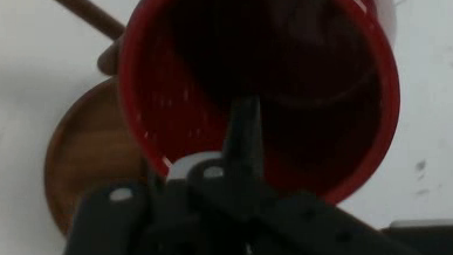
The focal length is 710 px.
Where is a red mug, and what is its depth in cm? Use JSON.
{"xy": [280, 15], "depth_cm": 31.4}
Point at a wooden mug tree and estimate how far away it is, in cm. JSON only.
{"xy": [93, 152], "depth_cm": 45.1}
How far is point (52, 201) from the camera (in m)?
0.425
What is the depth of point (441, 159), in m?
0.517
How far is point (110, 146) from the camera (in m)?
0.455
